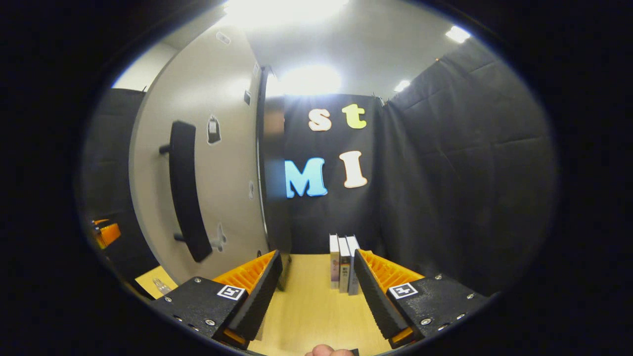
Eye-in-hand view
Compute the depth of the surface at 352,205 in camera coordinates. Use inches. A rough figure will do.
approximately 41in

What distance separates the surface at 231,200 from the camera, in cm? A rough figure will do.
approximately 26cm

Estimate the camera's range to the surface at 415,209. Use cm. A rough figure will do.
approximately 78cm

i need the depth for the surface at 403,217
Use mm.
approximately 831mm

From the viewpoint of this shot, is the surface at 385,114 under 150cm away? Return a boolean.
true

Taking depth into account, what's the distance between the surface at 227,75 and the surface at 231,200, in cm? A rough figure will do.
approximately 27cm

